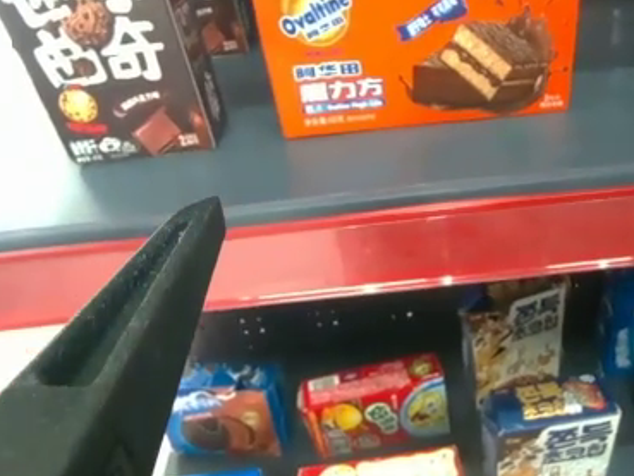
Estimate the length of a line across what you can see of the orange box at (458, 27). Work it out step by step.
Real span ≈ 17.4 cm
Opposite edges: (262, 44), (577, 17)
Apparent span = √((577 − 262)² + (44 − 17)²) = 316 px
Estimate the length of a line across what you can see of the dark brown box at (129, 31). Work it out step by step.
Real span ≈ 9.6 cm
Opposite edges: (22, 60), (194, 15)
Apparent span = √((194 − 22)² + (60 − 15)²) = 178 px
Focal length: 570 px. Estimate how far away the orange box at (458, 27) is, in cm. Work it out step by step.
Distance from the camera = focal length × real span ÷ apparent span = 570 × 17.4 ÷ 316 = 31.4 cm
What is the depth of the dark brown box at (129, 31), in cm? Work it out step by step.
Distance from the camera = focal length × real span ÷ apparent span = 570 × 9.6 ÷ 178 = 30.7 cm
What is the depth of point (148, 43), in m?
0.302
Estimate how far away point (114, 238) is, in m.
0.295
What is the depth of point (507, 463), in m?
0.506
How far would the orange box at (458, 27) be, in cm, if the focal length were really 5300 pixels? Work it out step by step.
Distance from the camera = focal length × real span ÷ apparent span = 5300 × 17.4 ÷ 316 = 291.8 cm
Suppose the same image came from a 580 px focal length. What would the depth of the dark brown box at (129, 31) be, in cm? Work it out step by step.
Distance from the camera = focal length × real span ÷ apparent span = 580 × 9.6 ÷ 178 = 31.3 cm
